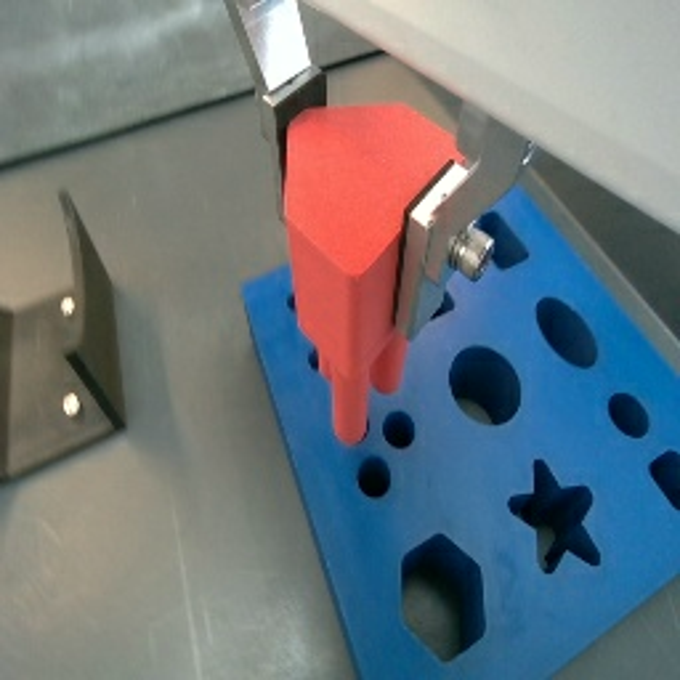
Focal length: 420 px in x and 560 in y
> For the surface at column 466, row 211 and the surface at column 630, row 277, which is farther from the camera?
surface at column 630, row 277
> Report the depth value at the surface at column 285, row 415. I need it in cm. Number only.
24.5
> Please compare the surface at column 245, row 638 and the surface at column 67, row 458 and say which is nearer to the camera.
surface at column 245, row 638
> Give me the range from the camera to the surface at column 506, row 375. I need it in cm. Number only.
26.5
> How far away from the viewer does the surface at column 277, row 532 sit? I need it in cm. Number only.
26.5
